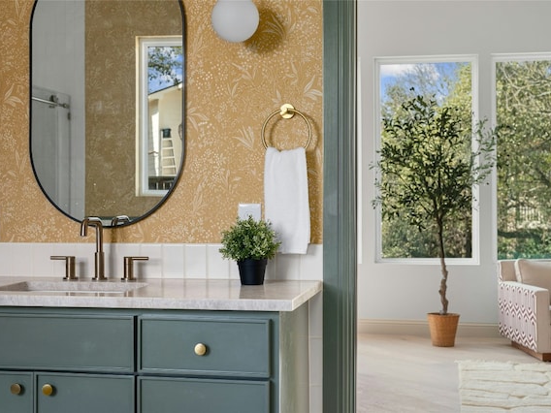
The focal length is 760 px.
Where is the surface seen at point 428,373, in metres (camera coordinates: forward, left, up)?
(5.12, -1.03, -1.13)

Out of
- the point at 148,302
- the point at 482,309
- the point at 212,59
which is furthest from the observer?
the point at 482,309

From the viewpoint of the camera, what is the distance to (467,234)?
674 centimetres

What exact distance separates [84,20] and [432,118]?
15.2ft

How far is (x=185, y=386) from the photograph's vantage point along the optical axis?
203 centimetres

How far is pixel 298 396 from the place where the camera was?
94.3 inches

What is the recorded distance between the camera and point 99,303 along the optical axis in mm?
2061

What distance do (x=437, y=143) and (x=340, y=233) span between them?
4221 mm

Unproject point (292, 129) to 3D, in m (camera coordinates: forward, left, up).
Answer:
(2.58, -0.06, 0.26)

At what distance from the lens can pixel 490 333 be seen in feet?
21.6

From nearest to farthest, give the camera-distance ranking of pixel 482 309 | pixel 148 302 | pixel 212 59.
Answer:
1. pixel 148 302
2. pixel 212 59
3. pixel 482 309

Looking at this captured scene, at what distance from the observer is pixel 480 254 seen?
6.63m

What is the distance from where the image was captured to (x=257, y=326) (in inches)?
78.8

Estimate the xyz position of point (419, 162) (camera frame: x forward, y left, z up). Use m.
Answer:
(6.26, -1.19, 0.37)

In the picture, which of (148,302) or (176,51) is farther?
(176,51)

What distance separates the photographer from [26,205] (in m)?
2.72

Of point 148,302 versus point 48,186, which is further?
point 48,186

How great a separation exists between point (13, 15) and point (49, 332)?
1.27 m

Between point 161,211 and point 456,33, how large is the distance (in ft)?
15.5

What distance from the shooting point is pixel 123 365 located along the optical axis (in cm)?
206

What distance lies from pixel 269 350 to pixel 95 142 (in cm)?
111

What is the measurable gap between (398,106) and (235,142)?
14.6 ft

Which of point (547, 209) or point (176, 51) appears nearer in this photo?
point (176, 51)
